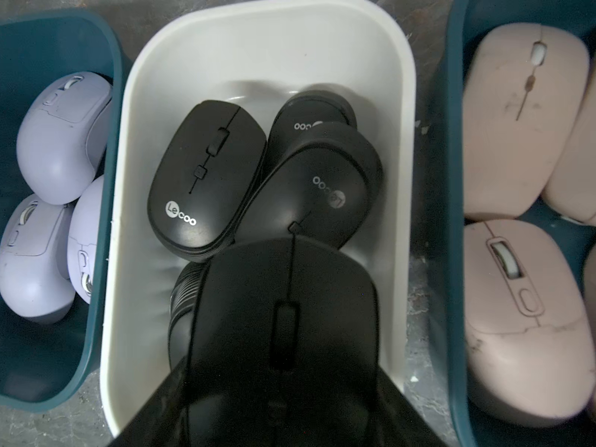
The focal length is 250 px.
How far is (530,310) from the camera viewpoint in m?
0.132

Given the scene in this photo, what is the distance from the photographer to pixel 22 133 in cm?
17.8

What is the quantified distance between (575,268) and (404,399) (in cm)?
17.0

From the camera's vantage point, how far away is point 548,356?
0.423ft

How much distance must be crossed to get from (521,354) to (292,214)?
5.05 inches

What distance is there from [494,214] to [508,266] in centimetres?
3.0

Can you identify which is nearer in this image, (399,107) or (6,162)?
(399,107)

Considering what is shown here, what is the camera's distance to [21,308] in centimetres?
19.1

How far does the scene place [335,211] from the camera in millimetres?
131

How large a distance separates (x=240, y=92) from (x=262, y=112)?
0.021 meters

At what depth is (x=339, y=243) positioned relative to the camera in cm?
14.1

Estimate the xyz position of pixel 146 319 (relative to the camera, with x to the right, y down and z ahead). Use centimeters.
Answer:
(-10.3, 6.0, 16.2)

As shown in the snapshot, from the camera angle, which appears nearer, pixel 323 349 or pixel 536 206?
pixel 323 349

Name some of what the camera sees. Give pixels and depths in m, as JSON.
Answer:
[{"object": "held black mouse", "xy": [283, 329], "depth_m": 0.068}, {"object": "pink mice", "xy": [515, 128], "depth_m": 0.144}]

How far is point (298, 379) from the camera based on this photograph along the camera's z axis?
67 mm

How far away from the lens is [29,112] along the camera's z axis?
180 millimetres

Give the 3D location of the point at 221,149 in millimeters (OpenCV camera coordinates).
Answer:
(-44, -39, 140)
